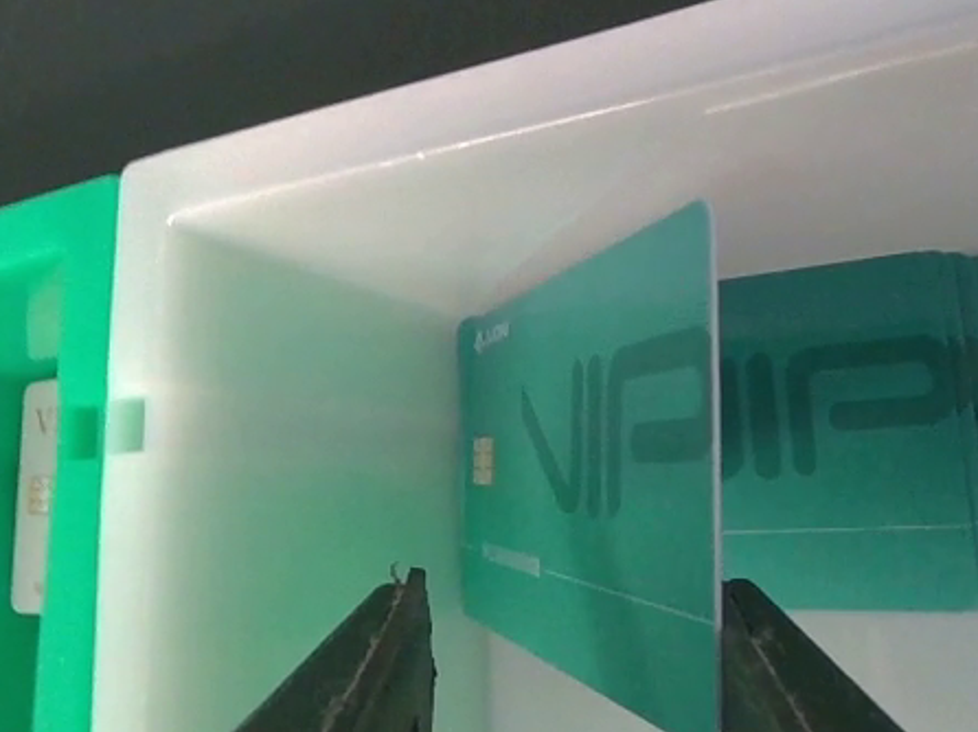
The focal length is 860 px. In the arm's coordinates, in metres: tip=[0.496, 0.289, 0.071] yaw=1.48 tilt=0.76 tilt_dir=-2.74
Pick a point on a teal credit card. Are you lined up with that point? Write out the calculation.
Teal credit card: pixel (588, 402)
Going straight down, the gripper lands at: (598, 615)
Gap right in the image ≈ -0.002 m
Gap up in the image ≈ 0.027 m
Image right, in the arm's axes = (cos(yaw), sin(yaw)) = (cos(1.48), sin(1.48)) = (0.091, 0.996)
Image up, in the arm's axes = (-sin(yaw), cos(yaw)) = (-0.996, 0.091)
Move = gap right × image right + gap up × image up = -0.002 × (0.091, 0.996) + 0.027 × (-0.996, 0.091) = (-0.027, 0.000) m
Goal = tip + move = (0.496, 0.289) + (-0.027, 0.000) = (0.469, 0.289) m
Distance to move = √((-0.027)² + 0.000²) = 0.027 m
Lined up (within 0.02 m)? 0.027 ≥ 0.02, so no
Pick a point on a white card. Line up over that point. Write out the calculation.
White card: pixel (38, 402)
Going straight down, the gripper lands at: (598, 615)
Gap right in the image ≈ -0.157 m
Gap up in the image ≈ 0.037 m
Image right, in the arm's axes = (cos(yaw), sin(yaw)) = (cos(1.48), sin(1.48)) = (0.091, 0.996)
Image up, in the arm's axes = (-sin(yaw), cos(yaw)) = (-0.996, 0.091)
Move = gap right × image right + gap up × image up = -0.157 × (0.091, 0.996) + 0.037 × (-0.996, 0.091) = (-0.051, -0.153) m
Goal = tip + move = (0.496, 0.289) + (-0.051, -0.153) = (0.445, 0.136) m
Distance to move = √((-0.051)² + (-0.153)²) = 0.161 m
Lined up before the move (within 0.02 m)? 0.161 ≥ 0.02, so no
